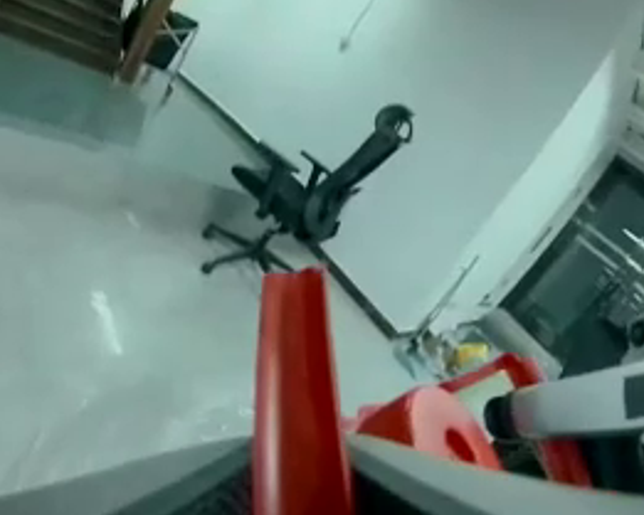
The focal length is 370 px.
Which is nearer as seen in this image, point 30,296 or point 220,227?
point 30,296

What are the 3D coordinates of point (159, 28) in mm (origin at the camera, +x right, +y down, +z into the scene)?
(-1401, -2022, 2763)

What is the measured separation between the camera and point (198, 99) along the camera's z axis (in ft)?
13.019

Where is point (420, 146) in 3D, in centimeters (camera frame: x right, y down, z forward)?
(68.3, -76.1, 246.9)

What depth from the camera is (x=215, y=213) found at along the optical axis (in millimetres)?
2201

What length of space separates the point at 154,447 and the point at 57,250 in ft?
2.960

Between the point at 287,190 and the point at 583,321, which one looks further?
the point at 583,321

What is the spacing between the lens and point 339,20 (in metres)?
3.026

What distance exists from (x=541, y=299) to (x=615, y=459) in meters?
4.726

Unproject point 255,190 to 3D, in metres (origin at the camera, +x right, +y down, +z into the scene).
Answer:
(-0.320, -0.323, 1.755)

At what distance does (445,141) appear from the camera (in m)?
2.363

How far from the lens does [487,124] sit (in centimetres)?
219.8

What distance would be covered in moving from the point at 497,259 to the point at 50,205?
304.8 cm

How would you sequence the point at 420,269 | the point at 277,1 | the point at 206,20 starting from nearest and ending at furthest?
1. the point at 420,269
2. the point at 277,1
3. the point at 206,20

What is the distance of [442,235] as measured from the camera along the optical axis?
91.84 inches

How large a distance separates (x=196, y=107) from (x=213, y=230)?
2.208m

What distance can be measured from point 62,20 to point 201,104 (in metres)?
1.682

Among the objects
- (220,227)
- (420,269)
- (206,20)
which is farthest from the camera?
(206,20)

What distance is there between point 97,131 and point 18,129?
0.504 m

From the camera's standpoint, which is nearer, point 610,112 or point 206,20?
point 610,112

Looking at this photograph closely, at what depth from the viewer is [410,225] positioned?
2467 mm

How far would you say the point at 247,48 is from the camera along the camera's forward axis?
379.1 centimetres

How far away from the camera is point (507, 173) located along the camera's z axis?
2.117 metres
